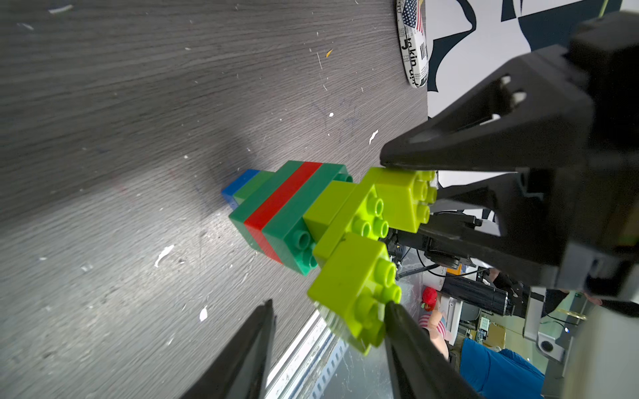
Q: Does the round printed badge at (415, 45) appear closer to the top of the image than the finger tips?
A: Yes.
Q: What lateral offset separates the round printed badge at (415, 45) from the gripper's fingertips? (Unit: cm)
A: The side-to-side move that centers the gripper on the round printed badge at (415, 45) is 15.2 cm right.
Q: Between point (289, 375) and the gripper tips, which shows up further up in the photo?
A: The gripper tips are further up in the photo.
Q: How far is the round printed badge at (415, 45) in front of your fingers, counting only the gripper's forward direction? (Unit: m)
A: In the pointing direction, the distance still to close between the jaws and the round printed badge at (415, 45) is 0.381 m.
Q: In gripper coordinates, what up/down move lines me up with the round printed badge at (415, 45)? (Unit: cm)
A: The up/down offset of the round printed badge at (415, 45) from the tool axis, in gripper coordinates, is 12.6 cm up.
